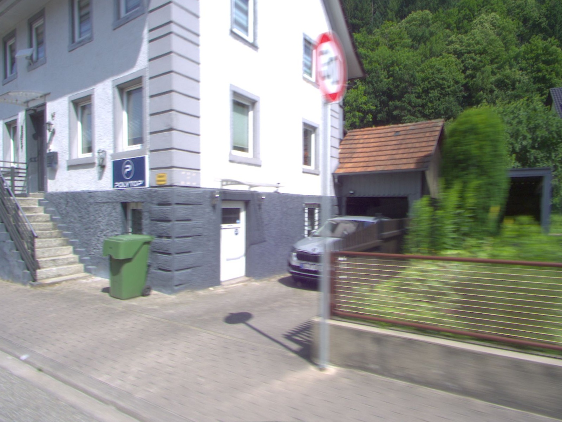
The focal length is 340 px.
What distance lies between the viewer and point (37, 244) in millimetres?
7651

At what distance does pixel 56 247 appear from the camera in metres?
7.73

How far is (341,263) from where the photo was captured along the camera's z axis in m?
3.67

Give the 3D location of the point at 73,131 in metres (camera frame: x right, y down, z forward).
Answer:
(-5.15, -1.89, 8.42)

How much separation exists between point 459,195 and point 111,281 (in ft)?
18.6

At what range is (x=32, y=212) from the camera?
28.0 ft

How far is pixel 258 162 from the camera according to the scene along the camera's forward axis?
336 inches

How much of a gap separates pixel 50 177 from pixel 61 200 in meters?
0.94

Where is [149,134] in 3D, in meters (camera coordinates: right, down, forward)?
(-2.61, -1.44, 6.75)

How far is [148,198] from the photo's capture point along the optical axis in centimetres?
670

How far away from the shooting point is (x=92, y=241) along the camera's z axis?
7.87 metres

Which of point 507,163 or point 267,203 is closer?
point 507,163

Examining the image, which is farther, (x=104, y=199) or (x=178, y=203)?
(x=104, y=199)

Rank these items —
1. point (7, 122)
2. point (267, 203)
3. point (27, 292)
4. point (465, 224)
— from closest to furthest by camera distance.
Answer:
1. point (465, 224)
2. point (27, 292)
3. point (267, 203)
4. point (7, 122)

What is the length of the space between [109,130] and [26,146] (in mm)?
4270

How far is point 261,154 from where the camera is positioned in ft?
28.3

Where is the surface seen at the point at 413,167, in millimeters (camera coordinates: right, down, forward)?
(4120, -1278, 10877)

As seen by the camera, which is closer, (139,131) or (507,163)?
(507,163)

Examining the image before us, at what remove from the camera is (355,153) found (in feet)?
42.7

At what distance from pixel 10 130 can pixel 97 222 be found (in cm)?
592

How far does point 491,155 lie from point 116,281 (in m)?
6.01

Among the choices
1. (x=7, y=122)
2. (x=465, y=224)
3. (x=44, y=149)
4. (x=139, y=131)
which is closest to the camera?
(x=465, y=224)

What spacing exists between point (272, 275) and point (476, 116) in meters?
5.89
